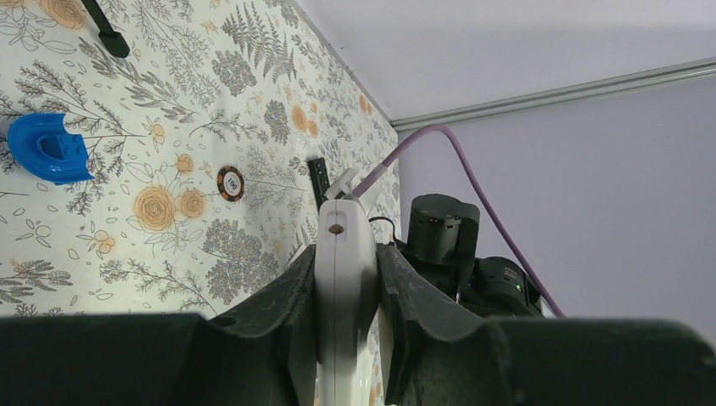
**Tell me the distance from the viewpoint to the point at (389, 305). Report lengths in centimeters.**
9 cm

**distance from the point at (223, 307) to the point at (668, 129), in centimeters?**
97 cm

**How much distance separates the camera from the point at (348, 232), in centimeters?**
12 cm

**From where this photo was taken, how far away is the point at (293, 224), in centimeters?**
51 cm

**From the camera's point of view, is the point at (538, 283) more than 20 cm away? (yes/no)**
Yes

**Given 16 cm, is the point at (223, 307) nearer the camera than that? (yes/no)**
No

